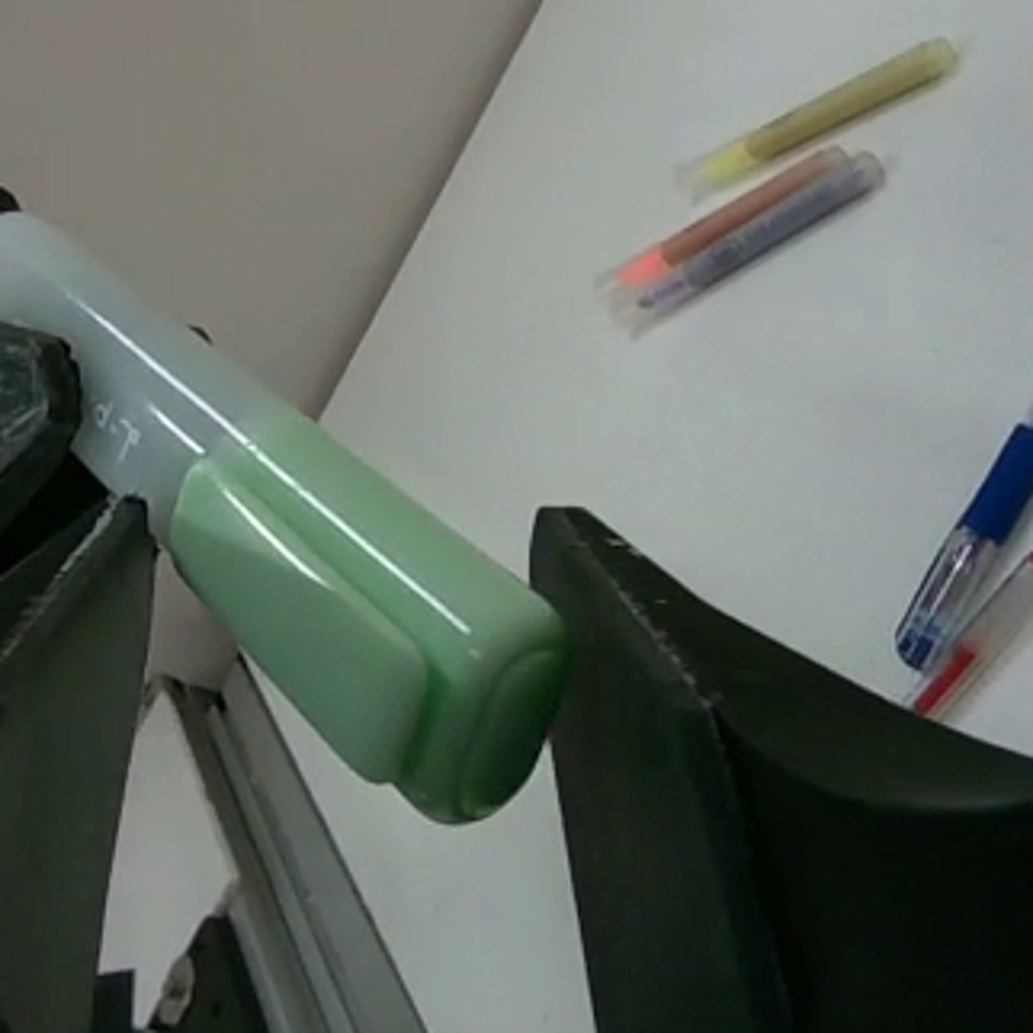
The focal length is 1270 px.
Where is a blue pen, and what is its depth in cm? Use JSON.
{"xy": [944, 601], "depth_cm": 31.2}
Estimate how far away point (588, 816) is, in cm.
11.0
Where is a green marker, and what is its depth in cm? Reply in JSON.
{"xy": [418, 656], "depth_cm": 11.0}
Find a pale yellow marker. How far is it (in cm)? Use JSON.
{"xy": [922, 62], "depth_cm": 41.0}
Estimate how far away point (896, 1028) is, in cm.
5.6
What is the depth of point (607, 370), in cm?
49.8
